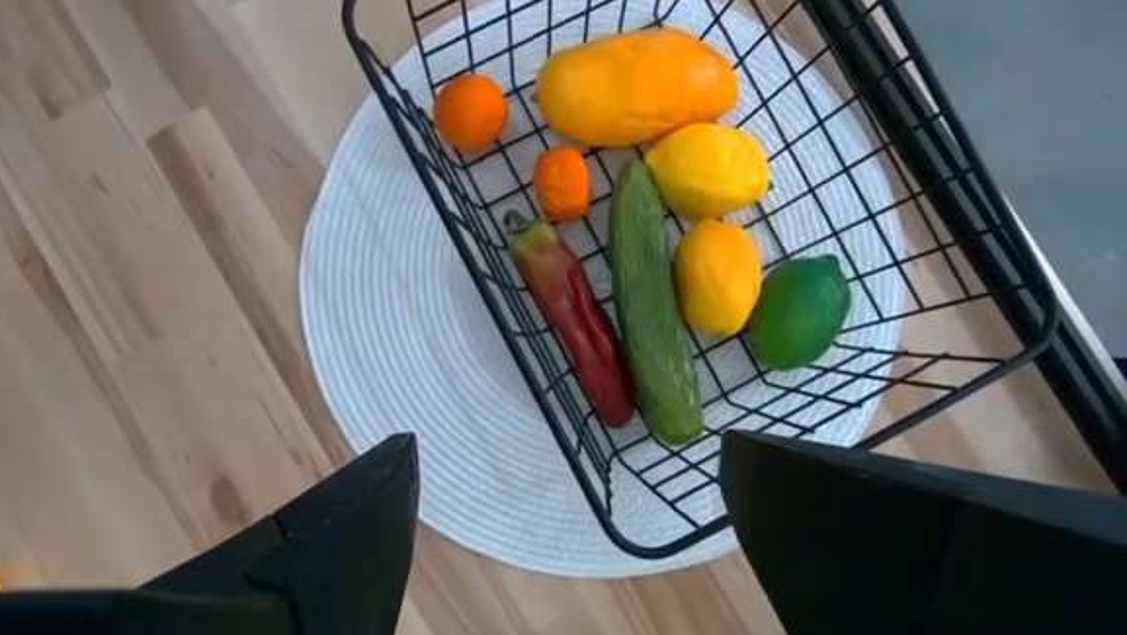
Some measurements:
What's the grasp width for the red chilli seen at column 575, row 331 in inches?
Answer: 1.2 inches
The cucumber seen at column 653, row 307: how wide in inches?
Answer: 1.2 inches
Determine the physical width of the mango seen at column 635, row 84. Report lengths in inches.
Answer: 2.4 inches
Do you know how wide the green fruit seen at column 795, row 307 is in inches?
Answer: 1.9 inches
From where this photo was taken, how far away is the cucumber seen at column 653, row 307 in inches?
Answer: 14.0 inches
Give the 3D distance separating the cucumber seen at column 653, row 307 and the mango seen at column 635, row 84. Report lengths in inches.
Answer: 4.8 inches
